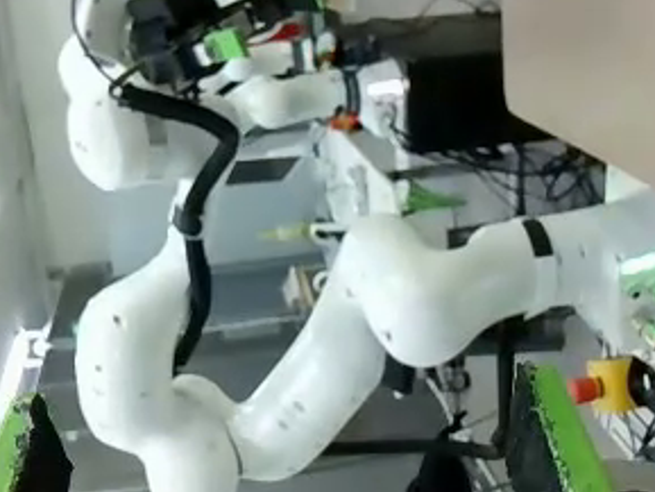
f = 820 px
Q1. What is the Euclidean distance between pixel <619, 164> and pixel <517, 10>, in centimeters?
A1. 29.8

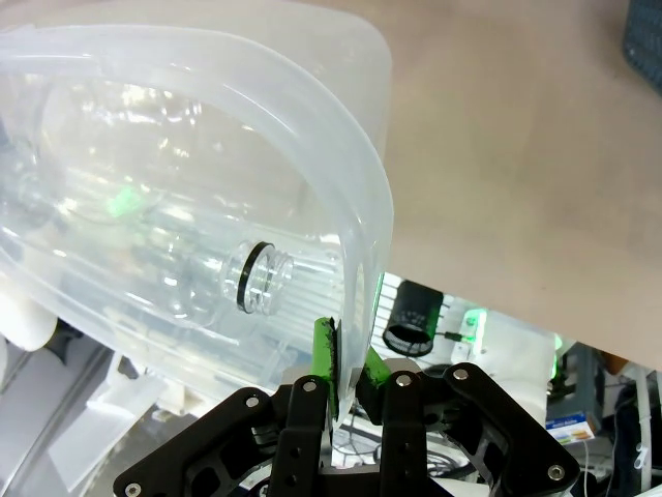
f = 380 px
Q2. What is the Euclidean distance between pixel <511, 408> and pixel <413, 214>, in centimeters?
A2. 27.2

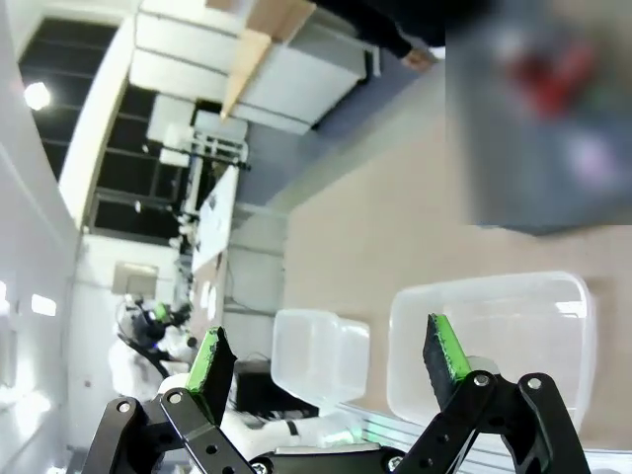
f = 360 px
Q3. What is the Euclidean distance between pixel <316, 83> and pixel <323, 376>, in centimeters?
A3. 219.7

